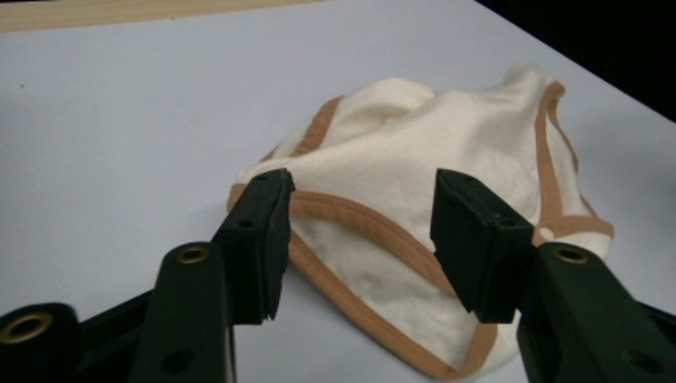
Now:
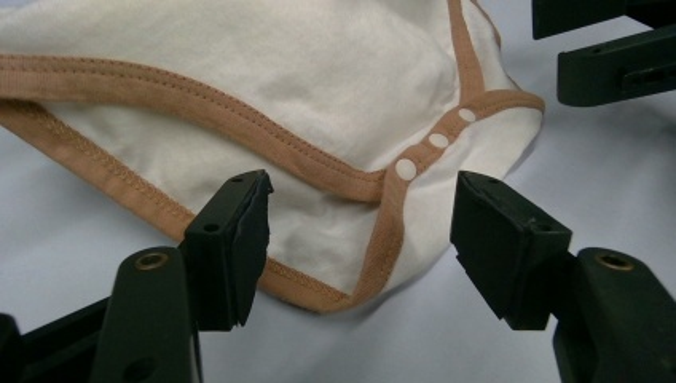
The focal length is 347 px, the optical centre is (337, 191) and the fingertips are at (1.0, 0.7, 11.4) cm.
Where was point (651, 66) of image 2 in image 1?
out of view
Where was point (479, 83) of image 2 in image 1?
[557, 205]
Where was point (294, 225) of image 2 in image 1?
[416, 309]
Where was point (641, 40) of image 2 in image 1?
out of view
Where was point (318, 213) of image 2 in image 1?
[432, 301]
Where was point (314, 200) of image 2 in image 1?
[433, 293]
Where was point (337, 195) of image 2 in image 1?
[447, 291]
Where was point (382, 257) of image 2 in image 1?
[482, 346]
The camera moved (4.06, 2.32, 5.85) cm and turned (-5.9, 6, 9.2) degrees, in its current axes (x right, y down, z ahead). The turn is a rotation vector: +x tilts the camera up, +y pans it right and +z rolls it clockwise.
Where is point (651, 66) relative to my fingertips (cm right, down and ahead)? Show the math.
In image 1: out of view, so can't triangulate
Depth ≈ 14.3 cm
Right of the camera = (x - centre x) · depth / focal length = (651 - 337) · 14.3 / 347 = 12.9 cm
Down from the camera = (y - centre y) · depth / focal length = (66 - 191) · 14.3 / 347 = -5.2 cm
From the fingertips = (right, down, depth) - fingertips = (12.9, -5.2, 14.3) - (1.0, 0.7, 11.4) = (11.9, -5.9, 2.9) cm
If I closed now, would that point be between the fingertips? no
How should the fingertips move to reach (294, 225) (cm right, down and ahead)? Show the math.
In image 1: (416, 309)
Lens distortion: small
Without the rotation = (416, 309) rotated by (5.9, -6, -9.2) degrees = (391, 258)
Parallax in x = 391 - 294 = 97 px
Pixels from centre = 391 - 337 = 54 px
Depth = (focal length · move right - pixels from centre · move ahead) / parallax = (347 · 4.06 - 54 · 5.85) / 97 = (1408.82 - 315.9) / 97 = 1092.92 / 97 = 11.3 cm
Right of the camera = (x - centre x) · depth / focal length = (294 - 337) · 11.3 / 347 = -1.4 cm
Down from the camera = (y - centre y) · depth / focal length = (225 - 191) · 11.3 / 347 = 1.1 cm
From the fingertips = (right, down, depth) - fingertips = (-1.4, 1.1, 11.3) - (1.0, 0.7, 11.4) = (-2.4, 0.4, -0.1) cm
If I closed now, would that point be between the fingertips? maybe
